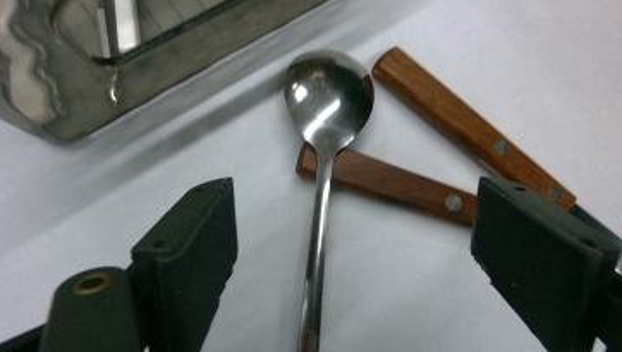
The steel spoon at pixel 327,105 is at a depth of 145 mm.
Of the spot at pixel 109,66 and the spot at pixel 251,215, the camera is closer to the spot at pixel 109,66.
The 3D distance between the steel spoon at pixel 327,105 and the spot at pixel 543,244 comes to 92 mm.
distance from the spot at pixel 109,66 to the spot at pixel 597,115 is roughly 202 mm
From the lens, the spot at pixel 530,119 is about 163 mm away.
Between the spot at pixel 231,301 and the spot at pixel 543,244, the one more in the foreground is the spot at pixel 543,244.
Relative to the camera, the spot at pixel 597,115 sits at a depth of 165 mm.
